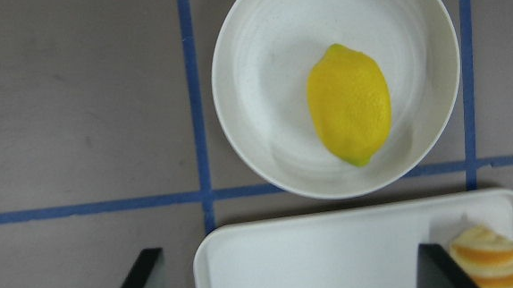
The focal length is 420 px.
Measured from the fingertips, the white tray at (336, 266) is 24.1 centimetres away.
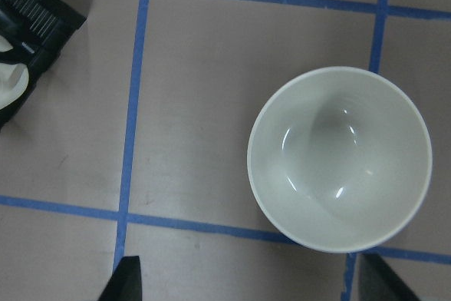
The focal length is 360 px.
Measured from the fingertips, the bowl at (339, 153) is 23.2 centimetres away.
